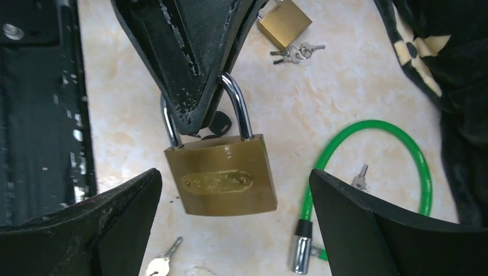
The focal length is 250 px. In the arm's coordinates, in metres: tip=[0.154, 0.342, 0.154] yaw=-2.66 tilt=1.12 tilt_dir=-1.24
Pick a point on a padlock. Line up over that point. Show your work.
Padlock: pixel (219, 166)
Going straight down, the gripper lands at: (237, 173)
Gap right in the image ≈ -0.010 m
Gap up in the image ≈ 0.004 m
Image right, in the arm's axes = (cos(yaw), sin(yaw)) = (cos(-2.66), sin(-2.66)) = (-0.886, -0.463)
Image up, in the arm's axes = (-sin(yaw), cos(yaw)) = (0.463, -0.886)
Move = gap right × image right + gap up × image up = -0.010 × (-0.886, -0.463) + 0.004 × (0.463, -0.886) = (0.011, 0.001) m
Goal = tip + move = (0.154, 0.342) + (0.011, 0.001) = (0.165, 0.343) m
Distance to move = √(0.011² + 0.001²) = 0.011 m
Lined up before the move (within 0.02 m)? 0.011 < 0.02, so yes
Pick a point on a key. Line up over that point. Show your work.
Key: pixel (161, 265)
Going straight down, the gripper lands at: (237, 173)
Gap right in the image ≈ -0.038 m
Gap up in the image ≈ -0.082 m
Image right, in the arm's axes = (cos(yaw), sin(yaw)) = (cos(-2.66), sin(-2.66)) = (-0.886, -0.463)
Image up, in the arm's axes = (-sin(yaw), cos(yaw)) = (0.463, -0.886)
Move = gap right × image right + gap up × image up = -0.038 × (-0.886, -0.463) + (-0.082) × (0.463, -0.886) = (-0.004, 0.090) m
Goal = tip + move = (0.154, 0.342) + (-0.004, 0.090) = (0.150, 0.432) m
Distance to move = √((-0.004)² + 0.090²) = 0.090 m
Lined up before the move (within 0.02 m)? 0.090 ≥ 0.02, so no
